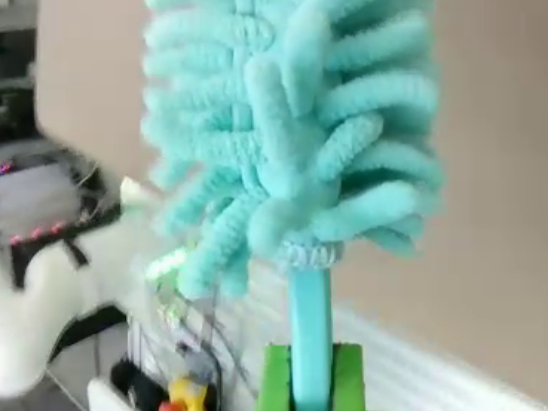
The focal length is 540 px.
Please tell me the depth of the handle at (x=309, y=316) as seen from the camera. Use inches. 4.5 in.
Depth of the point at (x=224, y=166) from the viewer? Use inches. 4.5 in.
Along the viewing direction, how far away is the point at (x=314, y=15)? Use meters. 0.096 m.
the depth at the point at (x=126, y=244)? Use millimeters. 827 mm.
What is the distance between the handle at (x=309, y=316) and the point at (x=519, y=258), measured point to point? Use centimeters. 33.8 cm.
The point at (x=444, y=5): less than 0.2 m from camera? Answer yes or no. No.
